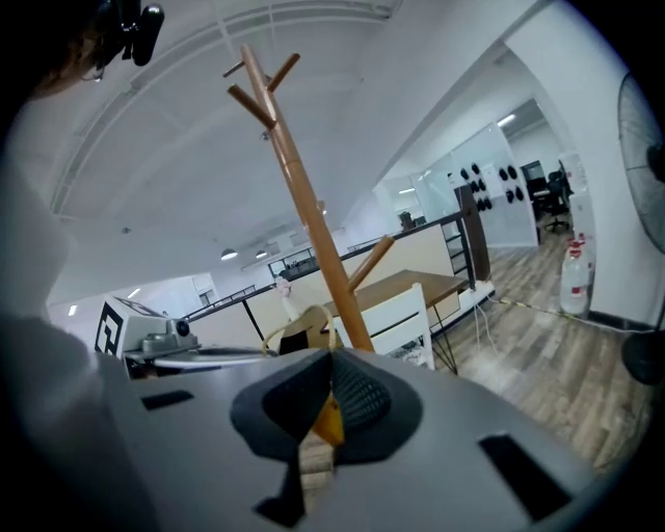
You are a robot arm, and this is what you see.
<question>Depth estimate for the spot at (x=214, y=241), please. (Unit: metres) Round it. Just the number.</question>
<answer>4.8</answer>
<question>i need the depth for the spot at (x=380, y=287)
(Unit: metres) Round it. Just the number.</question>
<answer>1.1</answer>
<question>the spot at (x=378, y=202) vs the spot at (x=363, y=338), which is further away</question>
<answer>spot at (x=378, y=202)</answer>
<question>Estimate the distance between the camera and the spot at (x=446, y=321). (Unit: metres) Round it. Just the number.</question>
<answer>1.3</answer>
